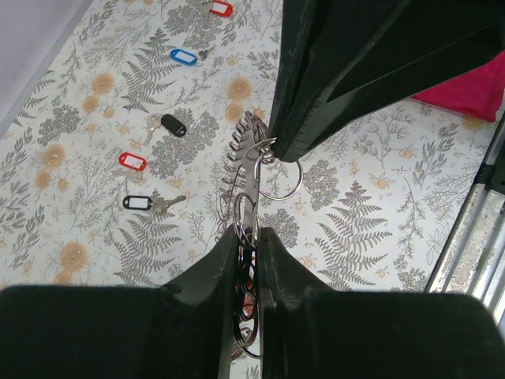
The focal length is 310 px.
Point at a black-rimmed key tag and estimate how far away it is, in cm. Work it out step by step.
Position in the image: (170, 122)
Opposite edges: (162, 117), (185, 134)
Apparent span = √((185 - 162)² + (134 - 117)²) = 29 px
Real span ≈ 4.8 cm
Distance from the camera = focal length · real span / apparent span = 310 · 4.8 / 29 = 51.3 cm
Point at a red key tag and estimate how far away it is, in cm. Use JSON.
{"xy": [129, 159], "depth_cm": 48.5}
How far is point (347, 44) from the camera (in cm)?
7.0
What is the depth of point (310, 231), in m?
0.435
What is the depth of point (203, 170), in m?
0.470
